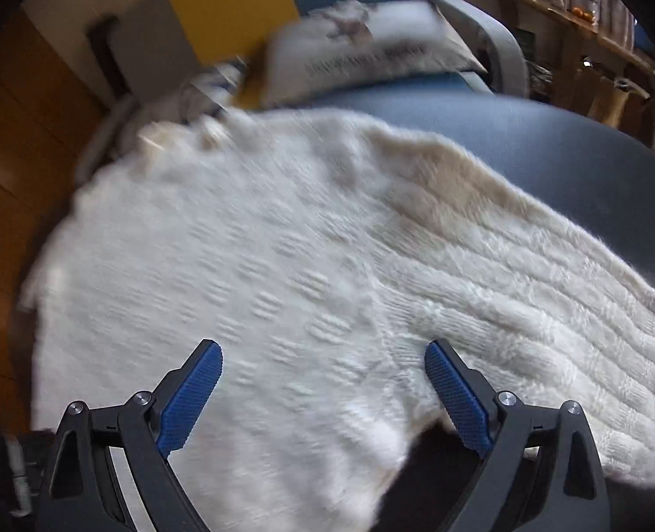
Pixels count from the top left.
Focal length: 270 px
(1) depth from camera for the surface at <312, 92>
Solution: approx. 55.6cm
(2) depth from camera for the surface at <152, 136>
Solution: approx. 23.6cm
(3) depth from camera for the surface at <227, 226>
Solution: approx. 17.3cm
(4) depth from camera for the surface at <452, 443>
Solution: approx. 9.1cm
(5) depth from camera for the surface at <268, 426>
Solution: approx. 11.1cm
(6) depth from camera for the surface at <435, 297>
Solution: approx. 11.6cm
